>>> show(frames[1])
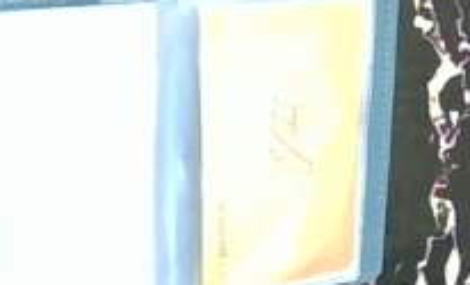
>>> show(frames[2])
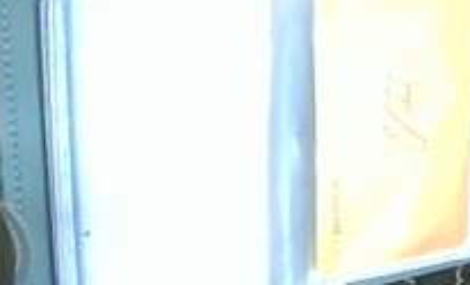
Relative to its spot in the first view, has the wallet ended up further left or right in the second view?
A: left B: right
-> B
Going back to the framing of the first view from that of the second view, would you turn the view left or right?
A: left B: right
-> B
